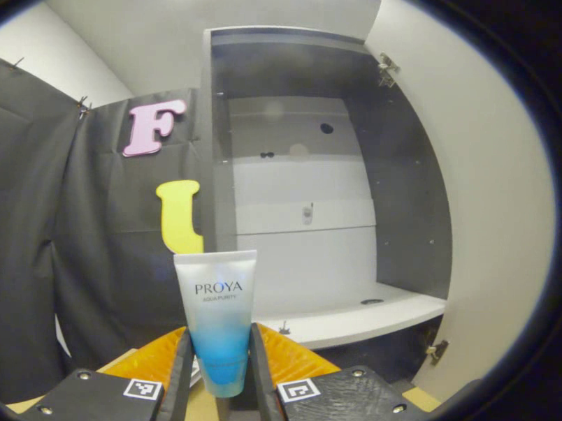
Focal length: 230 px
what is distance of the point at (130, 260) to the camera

627 mm

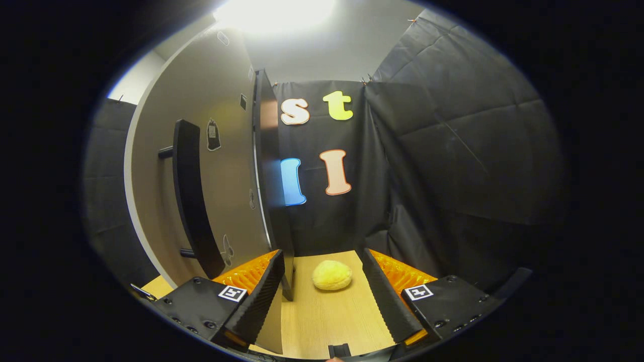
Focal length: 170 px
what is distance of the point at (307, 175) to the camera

946 mm

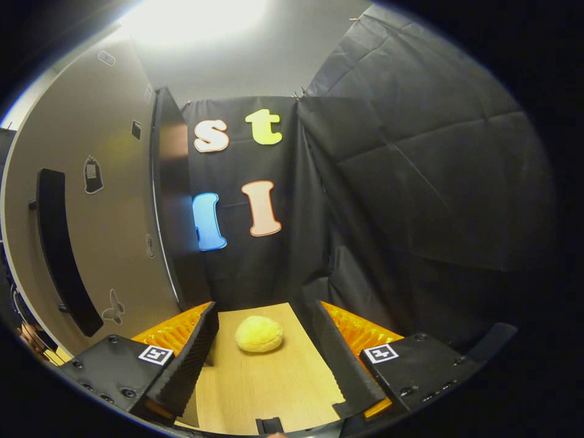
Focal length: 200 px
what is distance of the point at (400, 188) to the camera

507 mm

